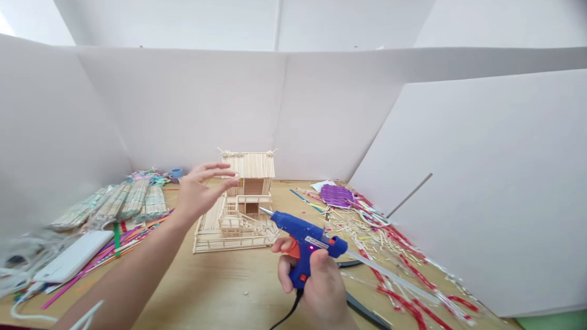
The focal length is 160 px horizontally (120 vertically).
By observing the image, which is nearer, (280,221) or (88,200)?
(280,221)

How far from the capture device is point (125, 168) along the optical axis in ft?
1.977

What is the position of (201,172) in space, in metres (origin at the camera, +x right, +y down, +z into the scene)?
(-0.145, 0.016, 0.235)

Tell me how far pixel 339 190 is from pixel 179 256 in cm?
65.7

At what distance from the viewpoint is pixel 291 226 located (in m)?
0.218

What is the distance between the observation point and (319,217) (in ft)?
1.954

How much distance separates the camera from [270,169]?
472 millimetres

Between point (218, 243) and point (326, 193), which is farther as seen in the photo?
point (326, 193)

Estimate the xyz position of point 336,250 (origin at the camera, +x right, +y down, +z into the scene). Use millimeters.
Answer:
(50, 139, 210)

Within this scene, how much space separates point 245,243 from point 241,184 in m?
0.217

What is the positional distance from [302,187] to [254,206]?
27.0cm

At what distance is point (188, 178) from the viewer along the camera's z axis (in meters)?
0.222

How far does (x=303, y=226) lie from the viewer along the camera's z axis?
0.713 ft

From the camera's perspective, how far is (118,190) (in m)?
0.444

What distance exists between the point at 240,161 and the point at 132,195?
438mm

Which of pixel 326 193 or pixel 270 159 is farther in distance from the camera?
pixel 326 193

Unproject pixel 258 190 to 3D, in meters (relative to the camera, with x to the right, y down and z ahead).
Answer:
(-0.128, 0.125, 0.581)

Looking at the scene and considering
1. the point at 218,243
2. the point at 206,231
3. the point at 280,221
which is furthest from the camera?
the point at 206,231

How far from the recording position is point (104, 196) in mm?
432

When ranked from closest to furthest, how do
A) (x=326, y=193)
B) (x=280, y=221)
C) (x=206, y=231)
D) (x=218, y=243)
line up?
(x=280, y=221), (x=218, y=243), (x=206, y=231), (x=326, y=193)

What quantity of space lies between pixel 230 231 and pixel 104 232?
1.195ft

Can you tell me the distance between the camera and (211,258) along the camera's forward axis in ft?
1.198

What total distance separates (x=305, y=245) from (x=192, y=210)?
6.73 inches
